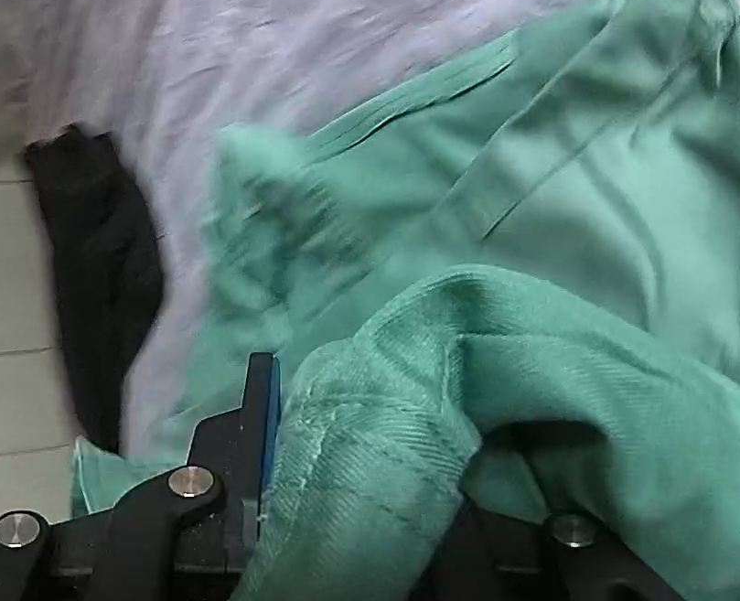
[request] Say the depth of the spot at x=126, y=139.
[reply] 56.7cm
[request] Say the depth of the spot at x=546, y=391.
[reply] 9.2cm
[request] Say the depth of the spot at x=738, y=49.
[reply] 12.4cm
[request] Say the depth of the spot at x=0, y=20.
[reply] 105.6cm
